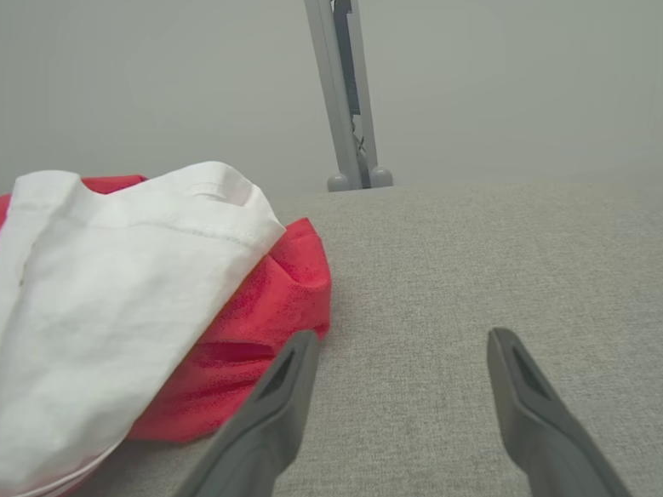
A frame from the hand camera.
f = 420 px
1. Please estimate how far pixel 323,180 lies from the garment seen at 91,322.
24.7in
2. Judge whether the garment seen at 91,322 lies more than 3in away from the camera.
yep
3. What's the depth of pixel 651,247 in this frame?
9.8in
